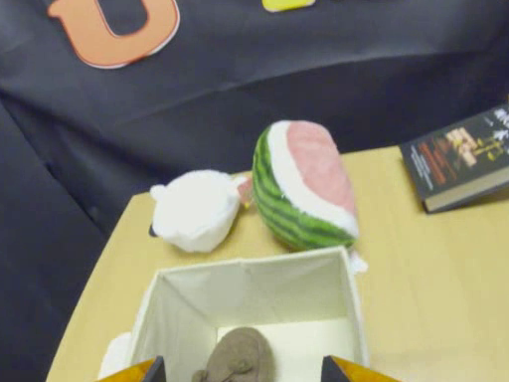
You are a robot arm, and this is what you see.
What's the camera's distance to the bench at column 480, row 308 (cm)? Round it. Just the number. 31
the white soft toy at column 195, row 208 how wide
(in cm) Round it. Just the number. 13
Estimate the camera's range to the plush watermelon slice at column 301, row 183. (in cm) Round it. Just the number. 41
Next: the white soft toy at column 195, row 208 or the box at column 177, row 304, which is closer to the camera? box
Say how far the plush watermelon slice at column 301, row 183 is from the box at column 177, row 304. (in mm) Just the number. 234
